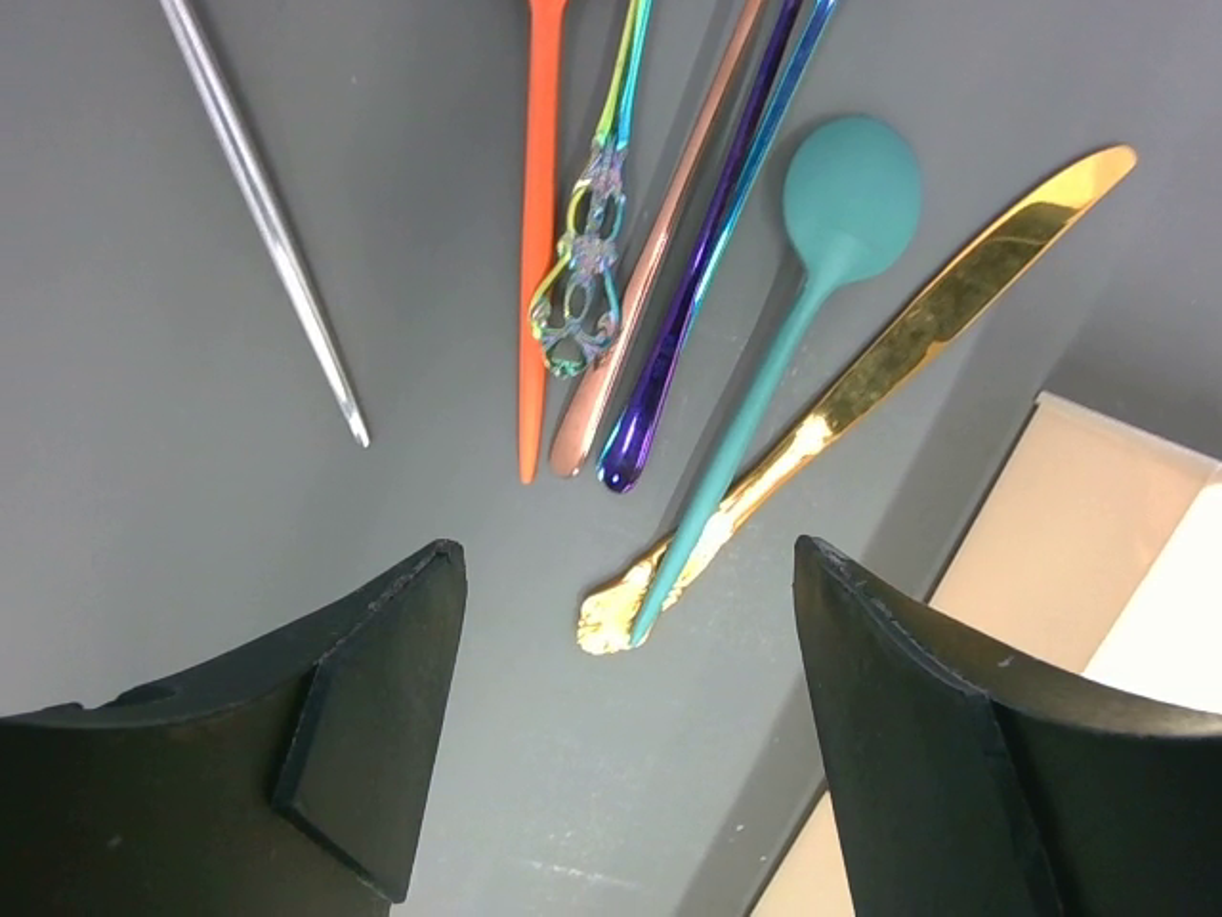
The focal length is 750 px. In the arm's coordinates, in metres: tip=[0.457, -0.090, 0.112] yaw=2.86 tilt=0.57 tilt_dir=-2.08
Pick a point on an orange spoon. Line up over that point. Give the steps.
Orange spoon: at (541, 191)
Where the gripper would land: (588, 437)
Gap right in the picture ≈ -0.012 m
Gap up in the picture ≈ 0.071 m
Picture right, in the arm's axes = (cos(yaw), sin(yaw)) = (cos(2.86), sin(2.86)) = (-0.961, 0.278)
Picture up, in the arm's axes = (-sin(yaw), cos(yaw)) = (-0.278, -0.961)
Move = gap right * picture right + gap up * picture up = -0.012 * (-0.961, 0.278) + 0.071 * (-0.278, -0.961) = (-0.008, -0.072) m
Goal = tip + move = (0.457, -0.090) + (-0.008, -0.072) = (0.449, -0.162) m
Length of the move = sqrt((-0.008)^2 + (-0.072)^2) = 0.072 m
Lined up to begin with (within 0.02 m)? 0.072 >= 0.02, so no
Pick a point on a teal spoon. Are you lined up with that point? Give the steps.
Teal spoon: at (854, 172)
Where the gripper would land: (588, 437)
Gap right in the picture ≈ 0.074 m
Gap up in the picture ≈ 0.076 m
Picture right, in the arm's axes = (cos(yaw), sin(yaw)) = (cos(2.86), sin(2.86)) = (-0.961, 0.278)
Picture up, in the arm's axes = (-sin(yaw), cos(yaw)) = (-0.278, -0.961)
Move = gap right * picture right + gap up * picture up = 0.074 * (-0.961, 0.278) + 0.076 * (-0.278, -0.961) = (-0.092, -0.052) m
Goal = tip + move = (0.457, -0.090) + (-0.092, -0.052) = (0.365, -0.142) m
Length of the move = sqrt((-0.092)^2 + (-0.052)^2) = 0.106 m
Lined up (within 0.02 m)? 0.106 >= 0.02, so no
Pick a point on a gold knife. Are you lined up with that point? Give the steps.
Gold knife: at (999, 256)
Where the gripper would land: (588, 437)
Gap right in the picture ≈ 0.125 m
Gap up in the picture ≈ 0.053 m
Picture right, in the arm's axes = (cos(yaw), sin(yaw)) = (cos(2.86), sin(2.86)) = (-0.961, 0.278)
Picture up, in the arm's axes = (-sin(yaw), cos(yaw)) = (-0.278, -0.961)
Move = gap right * picture right + gap up * picture up = 0.125 * (-0.961, 0.278) + 0.053 * (-0.278, -0.961) = (-0.135, -0.016) m
Goal = tip + move = (0.457, -0.090) + (-0.135, -0.016) = (0.322, -0.106) m
Length of the move = sqrt((-0.135)^2 + (-0.016)^2) = 0.136 m
Lined up (within 0.02 m)? 0.136 >= 0.02, so no
